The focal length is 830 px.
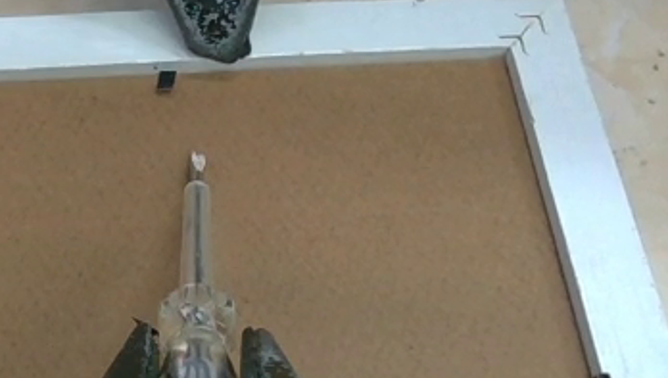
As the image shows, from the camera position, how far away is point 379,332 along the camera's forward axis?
0.641 ft

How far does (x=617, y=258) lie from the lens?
8.26 inches

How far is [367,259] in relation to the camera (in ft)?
0.670

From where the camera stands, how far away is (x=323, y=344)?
0.191 metres

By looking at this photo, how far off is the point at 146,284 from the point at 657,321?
0.388 ft

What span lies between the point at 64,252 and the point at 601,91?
160mm

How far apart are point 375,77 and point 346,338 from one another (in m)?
0.074

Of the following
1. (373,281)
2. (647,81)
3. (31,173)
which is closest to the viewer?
(31,173)

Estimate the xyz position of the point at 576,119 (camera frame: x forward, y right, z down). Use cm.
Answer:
(22.8, 6.1, -1.7)

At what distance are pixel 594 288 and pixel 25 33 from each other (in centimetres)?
15.3

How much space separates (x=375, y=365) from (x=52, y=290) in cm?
7.5

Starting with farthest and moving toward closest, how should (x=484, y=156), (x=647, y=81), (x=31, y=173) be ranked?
(x=647, y=81) > (x=484, y=156) > (x=31, y=173)

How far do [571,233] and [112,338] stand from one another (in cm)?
11.3

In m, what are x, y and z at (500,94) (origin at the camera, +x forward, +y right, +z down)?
(0.233, 0.043, -0.025)

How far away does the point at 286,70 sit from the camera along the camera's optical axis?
22.3 cm

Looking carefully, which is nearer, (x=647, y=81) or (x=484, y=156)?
(x=484, y=156)

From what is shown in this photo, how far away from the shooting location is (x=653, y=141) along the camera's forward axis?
24.5 cm

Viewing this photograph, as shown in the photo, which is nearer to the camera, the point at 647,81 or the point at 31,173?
the point at 31,173

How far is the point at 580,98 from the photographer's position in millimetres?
232

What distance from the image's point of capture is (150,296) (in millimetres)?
175

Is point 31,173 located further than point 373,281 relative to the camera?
No

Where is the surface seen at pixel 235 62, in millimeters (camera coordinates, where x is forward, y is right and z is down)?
(215, -26, -32)

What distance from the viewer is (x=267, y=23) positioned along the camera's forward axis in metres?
0.224
